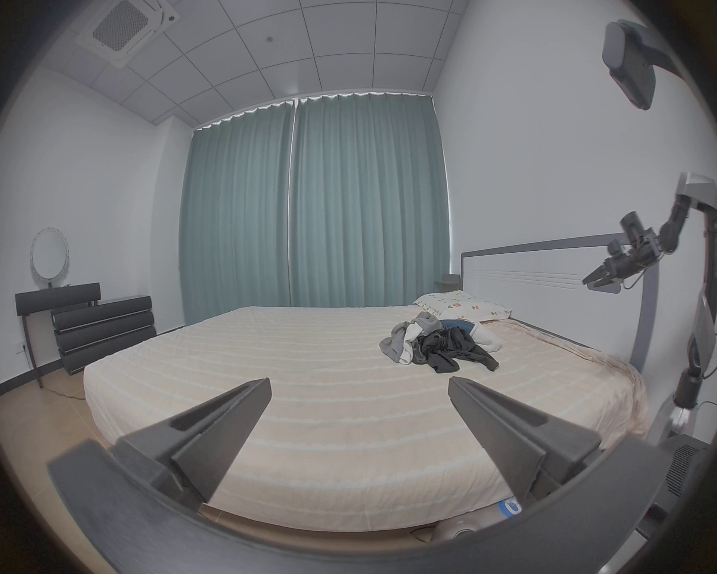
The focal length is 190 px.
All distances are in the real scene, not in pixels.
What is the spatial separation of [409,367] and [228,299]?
7.392 ft

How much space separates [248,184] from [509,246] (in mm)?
2545

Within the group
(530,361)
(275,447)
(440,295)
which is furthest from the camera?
(440,295)

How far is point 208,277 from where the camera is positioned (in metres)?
2.037

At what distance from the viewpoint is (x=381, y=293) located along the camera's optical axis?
1.991 m

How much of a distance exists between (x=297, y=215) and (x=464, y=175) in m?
1.678

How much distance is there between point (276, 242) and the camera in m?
1.967

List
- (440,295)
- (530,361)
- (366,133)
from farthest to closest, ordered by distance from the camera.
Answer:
(366,133) > (440,295) > (530,361)

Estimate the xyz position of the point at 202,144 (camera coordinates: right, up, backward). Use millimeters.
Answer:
(-2164, 1987, -1836)

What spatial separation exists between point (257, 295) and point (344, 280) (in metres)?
1.011

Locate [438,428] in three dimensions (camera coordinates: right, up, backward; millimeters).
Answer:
(169, -296, -331)

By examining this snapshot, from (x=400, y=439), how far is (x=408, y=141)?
8.111ft

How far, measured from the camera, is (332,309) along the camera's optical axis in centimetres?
158.9

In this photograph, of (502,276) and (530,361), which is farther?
(502,276)

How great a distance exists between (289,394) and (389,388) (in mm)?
275

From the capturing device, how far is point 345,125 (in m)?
1.801

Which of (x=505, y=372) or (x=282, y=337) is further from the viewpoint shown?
(x=282, y=337)

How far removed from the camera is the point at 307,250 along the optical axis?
1.968 meters

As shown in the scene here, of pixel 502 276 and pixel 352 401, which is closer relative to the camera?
pixel 352 401

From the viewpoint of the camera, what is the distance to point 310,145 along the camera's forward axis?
1.836 m

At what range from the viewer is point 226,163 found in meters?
1.873

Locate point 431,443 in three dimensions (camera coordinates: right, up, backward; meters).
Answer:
(0.142, -0.302, -0.296)

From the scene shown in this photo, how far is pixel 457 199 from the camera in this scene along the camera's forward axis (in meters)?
1.637
